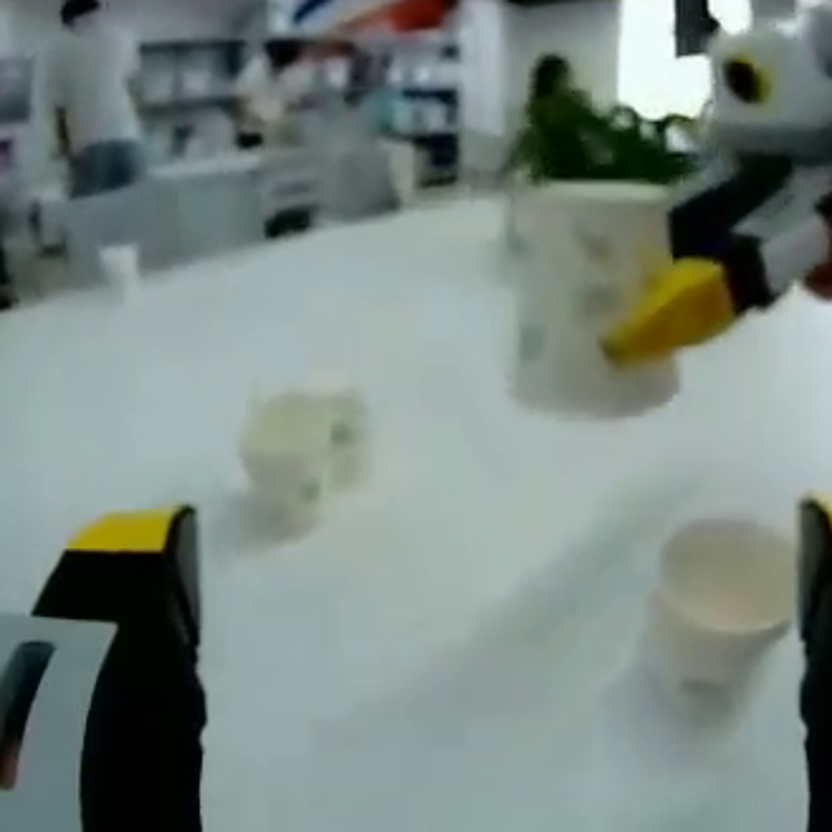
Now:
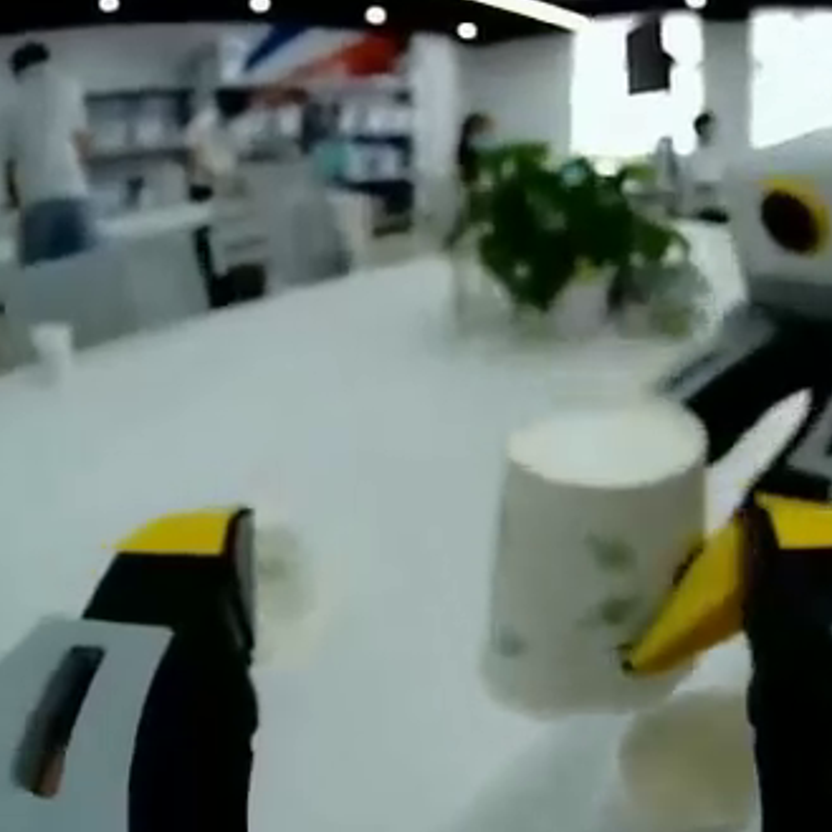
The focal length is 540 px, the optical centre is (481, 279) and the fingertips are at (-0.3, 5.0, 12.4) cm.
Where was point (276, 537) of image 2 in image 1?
[342, 406]
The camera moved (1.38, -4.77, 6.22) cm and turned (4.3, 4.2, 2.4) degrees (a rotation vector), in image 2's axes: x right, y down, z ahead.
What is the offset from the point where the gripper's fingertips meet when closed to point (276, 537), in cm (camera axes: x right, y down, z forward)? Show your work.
In image 1: (342, 406)
Lens distortion: too large to triangulate
Depth by eye ≈ 31.4 cm
Right of the camera ≈ -13.8 cm
Down from the camera ≈ 17.3 cm
From the fingertips = (right, down, depth) - fingertips = (-13.8, 17.3, 31.4) - (-0.3, 5.0, 12.4) = (-13.5, 12.3, 19.0) cm
Between the fingers? no
